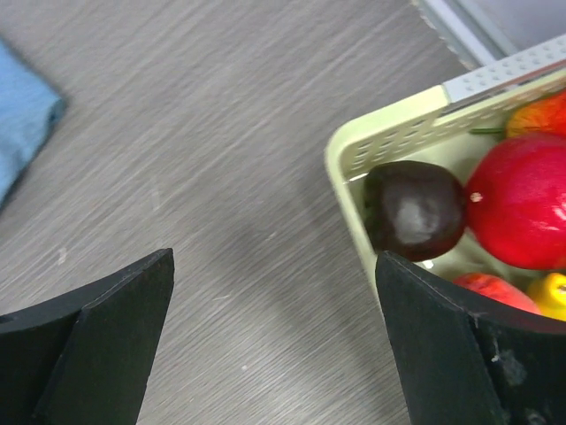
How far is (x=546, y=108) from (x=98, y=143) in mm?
311

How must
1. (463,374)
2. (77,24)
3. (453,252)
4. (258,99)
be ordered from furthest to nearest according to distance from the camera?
1. (77,24)
2. (258,99)
3. (453,252)
4. (463,374)

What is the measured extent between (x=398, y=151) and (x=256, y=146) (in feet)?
0.330

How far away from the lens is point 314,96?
256 millimetres

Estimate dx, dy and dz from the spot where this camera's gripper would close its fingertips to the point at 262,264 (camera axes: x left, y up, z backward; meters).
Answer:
(0.010, -0.017, -0.105)

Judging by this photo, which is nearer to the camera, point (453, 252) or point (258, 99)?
point (453, 252)

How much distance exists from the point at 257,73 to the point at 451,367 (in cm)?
23.6

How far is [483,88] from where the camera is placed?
0.529ft

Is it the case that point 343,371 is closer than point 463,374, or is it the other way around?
point 463,374

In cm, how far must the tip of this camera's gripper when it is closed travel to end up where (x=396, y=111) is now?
9.1

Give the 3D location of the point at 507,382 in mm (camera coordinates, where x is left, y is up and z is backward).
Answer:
(-43, -31, -65)

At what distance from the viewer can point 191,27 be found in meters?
0.270

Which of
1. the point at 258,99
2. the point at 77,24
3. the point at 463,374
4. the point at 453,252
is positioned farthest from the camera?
the point at 77,24

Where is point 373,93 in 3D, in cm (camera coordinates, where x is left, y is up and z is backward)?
(-6.9, 8.9, -25.0)

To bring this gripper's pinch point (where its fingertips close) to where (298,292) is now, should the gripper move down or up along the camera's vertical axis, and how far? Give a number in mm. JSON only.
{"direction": "down", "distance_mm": 37}

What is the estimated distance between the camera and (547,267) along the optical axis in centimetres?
18.7

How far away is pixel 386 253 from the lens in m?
0.140

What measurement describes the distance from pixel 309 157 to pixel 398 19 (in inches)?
4.69

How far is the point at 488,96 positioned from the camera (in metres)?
0.186

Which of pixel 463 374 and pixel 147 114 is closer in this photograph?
pixel 463 374

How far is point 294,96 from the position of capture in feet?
0.844

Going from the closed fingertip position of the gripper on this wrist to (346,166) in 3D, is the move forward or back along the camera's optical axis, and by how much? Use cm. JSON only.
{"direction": "forward", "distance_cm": 5.0}

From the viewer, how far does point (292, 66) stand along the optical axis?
259 millimetres

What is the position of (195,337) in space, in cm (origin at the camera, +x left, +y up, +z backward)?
(6.1, -9.0, -25.8)

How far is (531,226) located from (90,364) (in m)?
0.198

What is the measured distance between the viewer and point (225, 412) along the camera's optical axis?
0.253m

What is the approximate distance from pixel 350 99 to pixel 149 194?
0.547 feet
